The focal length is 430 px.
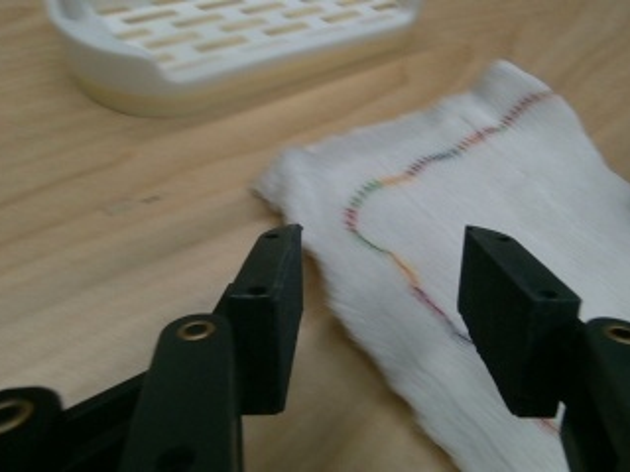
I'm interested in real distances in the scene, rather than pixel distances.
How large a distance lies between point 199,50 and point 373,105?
72 millimetres

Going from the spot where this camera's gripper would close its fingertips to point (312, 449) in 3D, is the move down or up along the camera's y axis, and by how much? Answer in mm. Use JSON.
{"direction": "down", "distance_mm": 44}

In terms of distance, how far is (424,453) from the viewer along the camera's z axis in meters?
0.103

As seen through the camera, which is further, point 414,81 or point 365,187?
point 414,81

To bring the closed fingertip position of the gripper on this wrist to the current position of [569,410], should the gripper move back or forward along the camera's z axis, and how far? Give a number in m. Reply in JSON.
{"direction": "back", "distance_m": 0.046}

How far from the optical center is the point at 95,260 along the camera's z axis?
4.80 inches

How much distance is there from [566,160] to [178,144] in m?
0.156

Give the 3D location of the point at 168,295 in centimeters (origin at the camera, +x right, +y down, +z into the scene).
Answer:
(-4.0, 1.6, 11.8)

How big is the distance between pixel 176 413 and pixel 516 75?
0.650ft

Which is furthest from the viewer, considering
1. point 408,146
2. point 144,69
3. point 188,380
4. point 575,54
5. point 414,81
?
point 575,54

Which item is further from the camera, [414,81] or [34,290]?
[414,81]

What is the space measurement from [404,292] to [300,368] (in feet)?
0.125

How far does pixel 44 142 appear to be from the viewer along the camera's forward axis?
5.66 inches

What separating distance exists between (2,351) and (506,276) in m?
0.114

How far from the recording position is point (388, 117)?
0.178 metres

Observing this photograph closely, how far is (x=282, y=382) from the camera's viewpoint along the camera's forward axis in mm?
76

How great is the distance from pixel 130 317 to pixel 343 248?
2.47 inches

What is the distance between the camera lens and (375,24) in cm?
19.3

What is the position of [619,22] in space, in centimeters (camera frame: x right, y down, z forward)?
(21.1, -14.8, 28.1)

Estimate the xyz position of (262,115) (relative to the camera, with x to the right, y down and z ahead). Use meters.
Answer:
(-0.020, -0.047, 0.167)

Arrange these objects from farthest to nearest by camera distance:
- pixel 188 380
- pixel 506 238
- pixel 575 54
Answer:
pixel 575 54
pixel 506 238
pixel 188 380

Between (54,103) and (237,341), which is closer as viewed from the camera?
(237,341)

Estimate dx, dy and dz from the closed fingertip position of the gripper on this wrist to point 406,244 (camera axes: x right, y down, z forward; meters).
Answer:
(0.013, -0.004, 0.026)

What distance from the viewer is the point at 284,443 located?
0.331 feet

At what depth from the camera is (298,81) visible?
0.182 m

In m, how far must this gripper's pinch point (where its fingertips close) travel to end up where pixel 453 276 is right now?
0.031

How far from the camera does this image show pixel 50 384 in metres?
0.102
